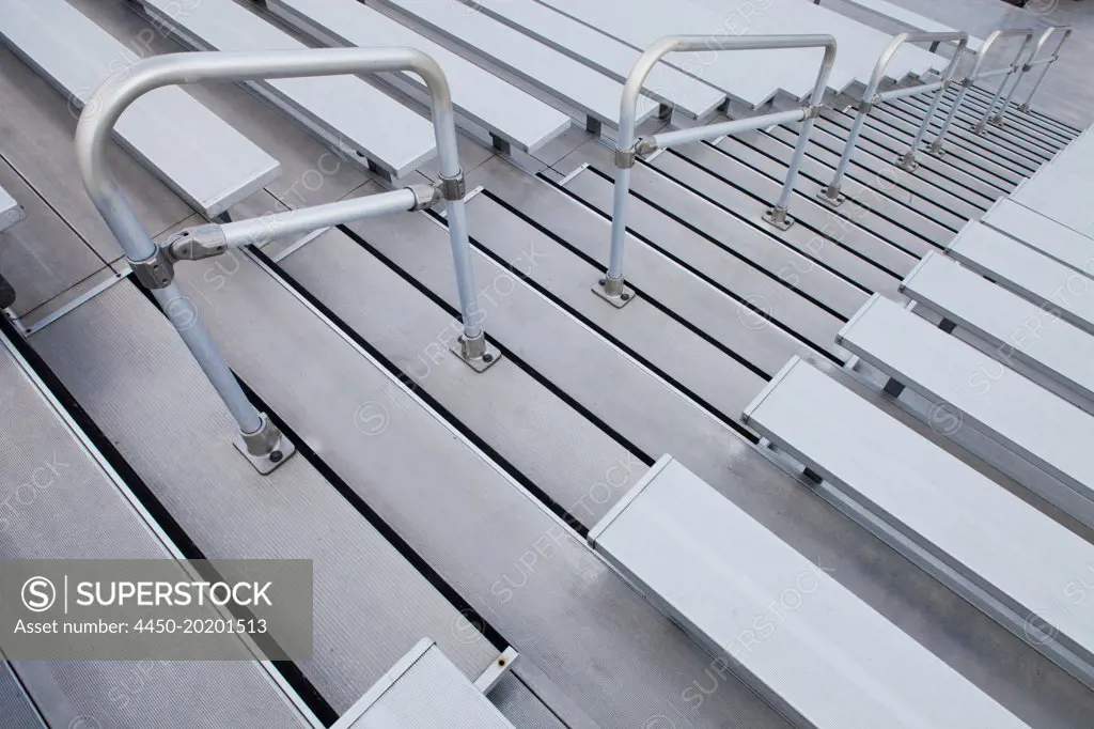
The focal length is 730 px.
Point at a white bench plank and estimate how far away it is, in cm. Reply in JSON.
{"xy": [780, 613], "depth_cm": 135.3}
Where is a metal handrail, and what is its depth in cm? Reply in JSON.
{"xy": [263, 229], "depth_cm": 110.3}
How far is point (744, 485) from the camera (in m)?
1.673
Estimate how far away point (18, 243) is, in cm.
187.7
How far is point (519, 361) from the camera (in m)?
1.820
